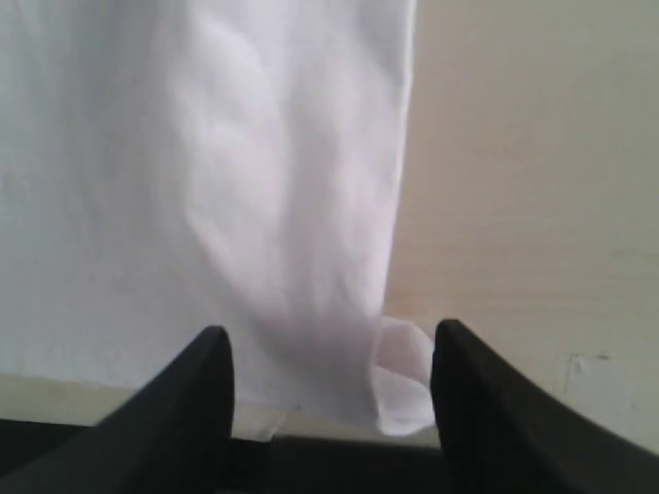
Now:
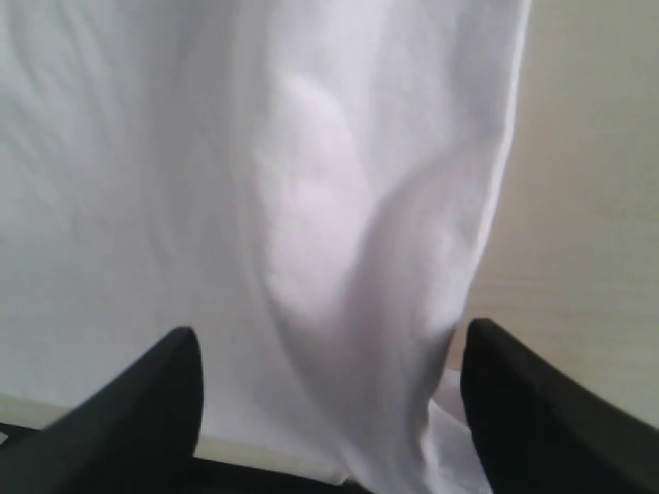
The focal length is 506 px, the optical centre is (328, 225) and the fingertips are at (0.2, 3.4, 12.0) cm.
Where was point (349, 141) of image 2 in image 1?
[266, 86]
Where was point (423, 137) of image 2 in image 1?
[333, 82]
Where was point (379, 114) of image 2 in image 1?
[292, 59]
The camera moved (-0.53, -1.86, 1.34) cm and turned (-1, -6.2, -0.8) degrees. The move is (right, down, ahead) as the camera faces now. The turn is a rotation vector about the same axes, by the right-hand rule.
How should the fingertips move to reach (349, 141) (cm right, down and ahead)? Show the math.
In image 1: (266, 86)
Lens distortion: small
Without the rotation = (266, 86) rotated by (1, 6.2, 0.8) degrees = (323, 77)
Shift in y = 77 - 141 = -64 px
Pixels from centre = 77 - 225 = -148 px
Depth = (focal length * move down - pixels from centre * move ahead) / shift = (506 * (-1.86) - (-148) * 1.34) / (-64) = (-941.16 - (-198.32)) / (-64) = -742.84 / (-64) = 11.6 cm
Right of the camera = (x - centre x) * depth / focal length = (349 - 328) * 11.6 / 506 = 0.5 cm
Down from the camera = (y - centre y) * depth / focal length = (141 - 225) * 11.6 / 506 = -1.9 cm
Offset = (right, down, depth) - fingertips = (0.5, -1.9, 11.6) - (0.2, 3.4, 12.0) = (0.3, -5.3, -0.4) cm
Between the fingers? no
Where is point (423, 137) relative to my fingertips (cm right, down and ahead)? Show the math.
In image 1: (333, 82)
Lens distortion: small
Without the rotation = (333, 82) rotated by (1, 6.2, 0.8) degrees = (390, 72)
Shift in y = 72 - 137 = -65 px
Pixels from centre = 72 - 225 = -153 px
Depth = (focal length * move down - pixels from centre * move ahead) / shift = (506 * (-1.86) - (-153) * 1.34) / (-65) = (-941.16 - (-205.02)) / (-65) = -736.14 / (-65) = 11.3 cm
Right of the camera = (x - centre x) * depth / focal length = (423 - 328) * 11.3 / 506 = 2.1 cm
Down from the camera = (y - centre y) * depth / focal length = (137 - 225) * 11.3 / 506 = -2.0 cm
Offset = (right, down, depth) - fingertips = (2.1, -2.0, 11.3) - (0.2, 3.4, 12.0) = (1.9, -5.4, -0.7) cm
Between the fingers? no
